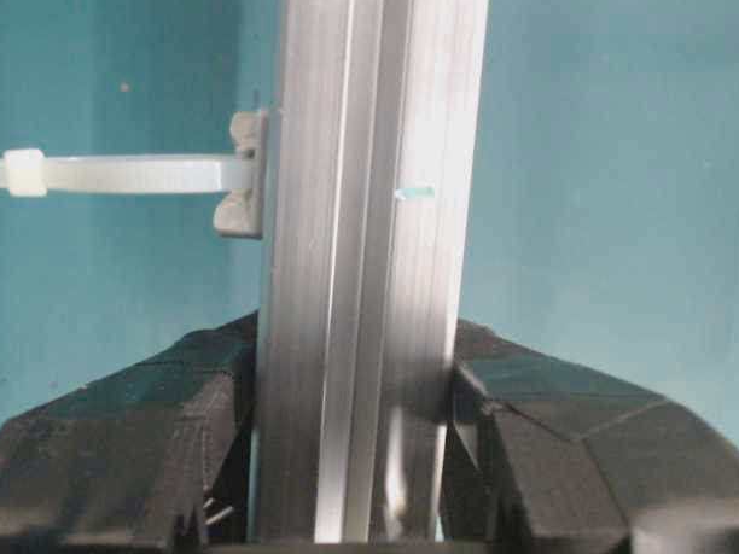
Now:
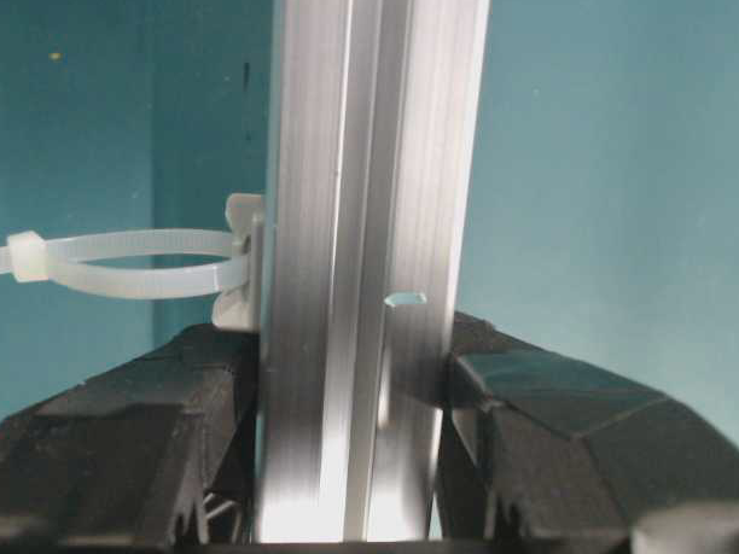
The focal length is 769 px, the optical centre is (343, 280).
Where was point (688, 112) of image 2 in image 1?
[562, 142]
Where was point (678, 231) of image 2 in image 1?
[562, 222]
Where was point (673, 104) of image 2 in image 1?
[551, 137]
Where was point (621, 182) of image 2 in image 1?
[521, 189]
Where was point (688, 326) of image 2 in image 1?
[575, 289]
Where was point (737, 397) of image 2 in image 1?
[615, 341]
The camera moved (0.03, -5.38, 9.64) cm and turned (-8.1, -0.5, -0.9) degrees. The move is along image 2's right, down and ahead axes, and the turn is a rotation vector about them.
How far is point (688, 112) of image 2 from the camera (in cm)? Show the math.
Same point in image 1: (562, 142)
Lens distortion: small
Corrected for the turn = (562, 142) rotated by (8.1, 0.5, 0.9) degrees = (580, 29)
Parallax in x = 580 − 688 = -108 px
Pixels from centre = 580 − 343 = 237 px
Depth = (focal length × move right − pixels from centre × move ahead) ÷ parallax = (769 × 0.03 − 237 × 9.64) ÷ (-108) = (23.07 − 2284.68) ÷ (-108) = -2261.61 ÷ (-108) = 20.9 cm
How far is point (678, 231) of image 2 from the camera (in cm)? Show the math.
Same point in image 1: (562, 222)
Lens distortion: small
Corrected for the turn = (562, 222) rotated by (8.1, 0.5, 0.9) degrees = (576, 114)
Parallax in y = 114 − 231 = -117 px
Pixels from centre = 114 − 280 = -166 px
Depth = (focal length × move down − pixels from centre × move ahead) ÷ parallax = (769 × (-5.38) − (-166) × 9.64) ÷ (-117) = (-4137.22 − (-1600.24)) ÷ (-117) = -2536.98 ÷ (-117) = 21.7 cm
